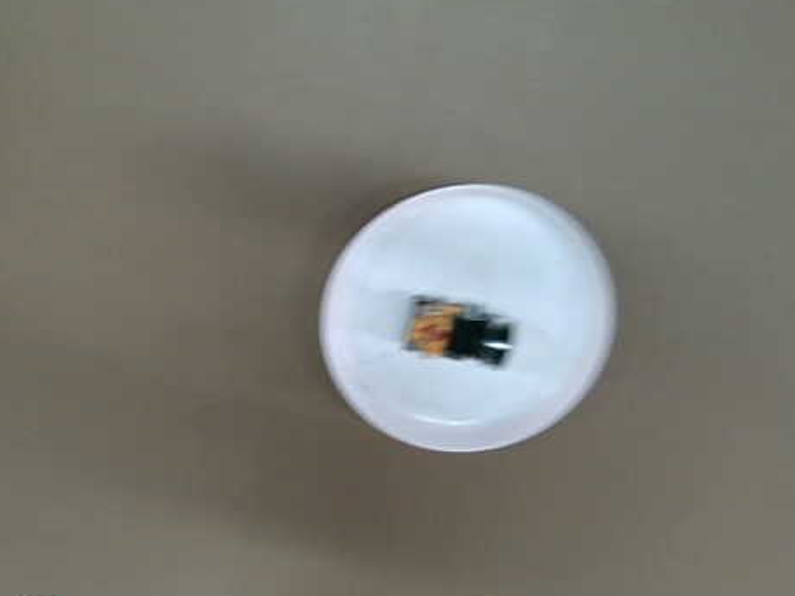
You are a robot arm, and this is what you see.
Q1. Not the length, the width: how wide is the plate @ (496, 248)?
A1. 19.0cm, roughly.

